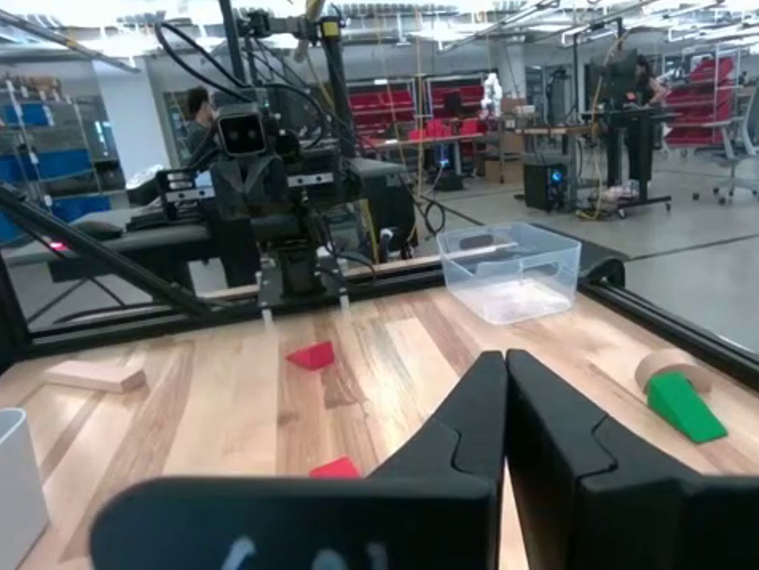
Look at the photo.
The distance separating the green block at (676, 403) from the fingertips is 35 centimeters.
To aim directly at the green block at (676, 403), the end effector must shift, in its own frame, down.
